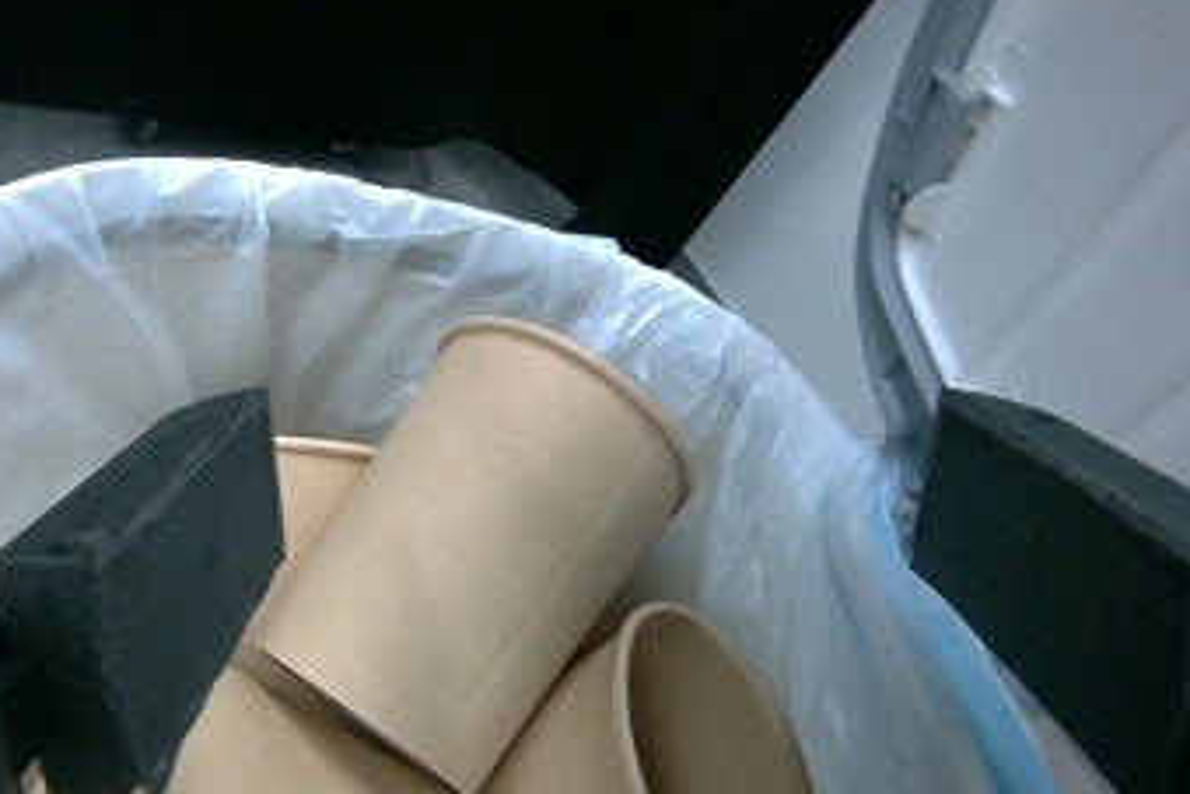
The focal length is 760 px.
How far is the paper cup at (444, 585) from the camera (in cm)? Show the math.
Actual size ≈ 8.2 cm
Endpoints: (351, 716), (604, 364)
Size in the image = √((604 − 351)² + (716 − 364)²) = 433 px
Depth = focal length × actual size ÷ size in the image = 760 × 8.2 ÷ 433 = 14.4 cm
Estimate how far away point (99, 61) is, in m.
1.14
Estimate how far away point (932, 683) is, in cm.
14.2
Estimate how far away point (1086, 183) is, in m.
0.15
